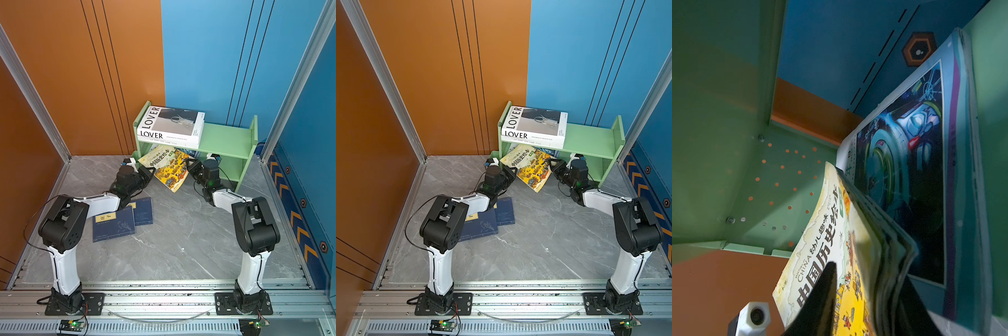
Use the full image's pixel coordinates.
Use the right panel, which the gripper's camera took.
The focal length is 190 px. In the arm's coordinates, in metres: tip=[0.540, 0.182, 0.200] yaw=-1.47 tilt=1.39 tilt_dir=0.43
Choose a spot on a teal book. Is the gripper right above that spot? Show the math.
Teal book: pixel (905, 174)
Going straight down, the gripper lands at: (931, 281)
Offset right in the image: about -0.003 m
Offset up in the image: about 0.078 m
Image right, in the arm's axes = (cos(yaw), sin(yaw)) = (cos(-1.47), sin(-1.47)) = (0.101, -0.995)
Image up, in the arm's axes = (-sin(yaw), cos(yaw)) = (0.995, 0.101)
Move = offset right * image right + offset up * image up = -0.003 * (0.101, -0.995) + 0.078 * (0.995, 0.101) = (0.077, 0.011) m
New position = tip + move = (0.540, 0.182) + (0.077, 0.011) = (0.617, 0.193) m
Distance to move = sqrt(0.077^2 + 0.011^2) = 0.078 m
Lined up (within 0.02 m)? 0.078 >= 0.02, so no
